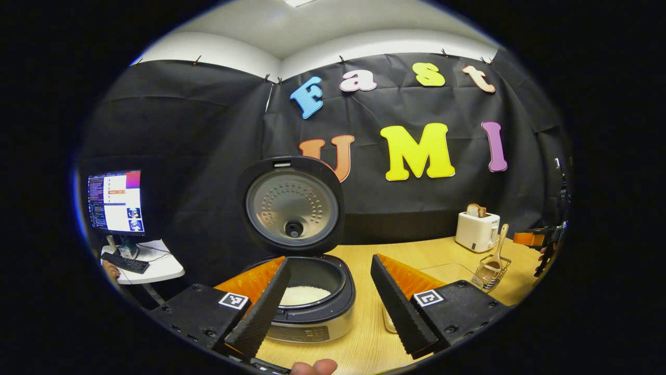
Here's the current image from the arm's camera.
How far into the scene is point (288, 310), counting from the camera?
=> 0.166 m.
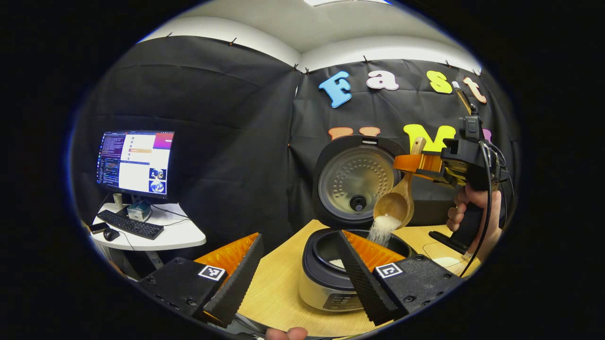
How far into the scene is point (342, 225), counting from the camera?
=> 0.326 m.
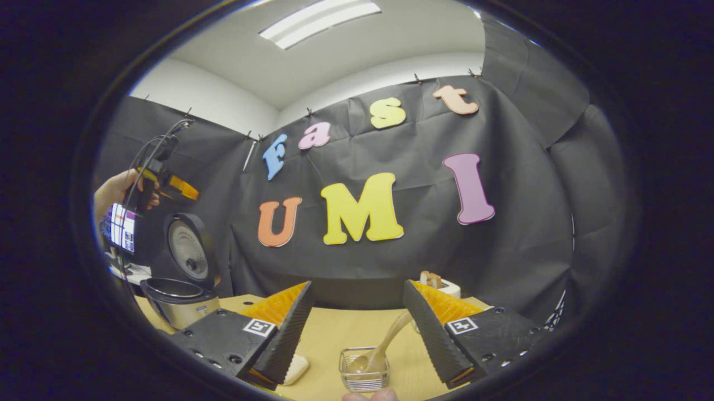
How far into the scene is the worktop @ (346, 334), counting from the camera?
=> 0.470 m.
